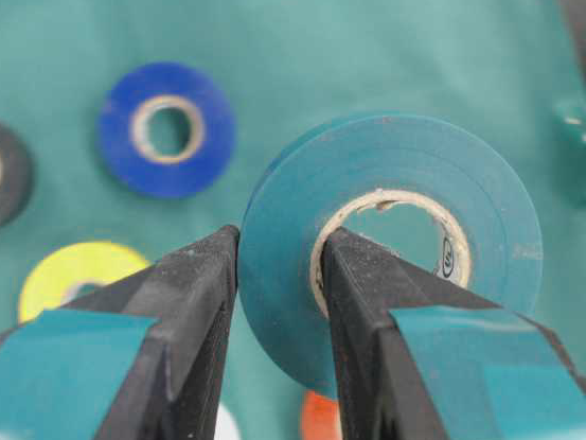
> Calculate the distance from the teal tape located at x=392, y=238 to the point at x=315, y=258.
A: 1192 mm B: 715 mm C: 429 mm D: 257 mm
D
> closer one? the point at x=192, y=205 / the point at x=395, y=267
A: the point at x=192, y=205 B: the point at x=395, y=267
B
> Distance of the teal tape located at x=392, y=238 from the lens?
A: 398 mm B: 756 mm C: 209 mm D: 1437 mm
A
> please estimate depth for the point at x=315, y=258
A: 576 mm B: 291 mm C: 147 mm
C
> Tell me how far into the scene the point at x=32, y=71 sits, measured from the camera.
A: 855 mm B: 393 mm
B
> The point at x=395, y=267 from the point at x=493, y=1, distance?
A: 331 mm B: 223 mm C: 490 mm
A
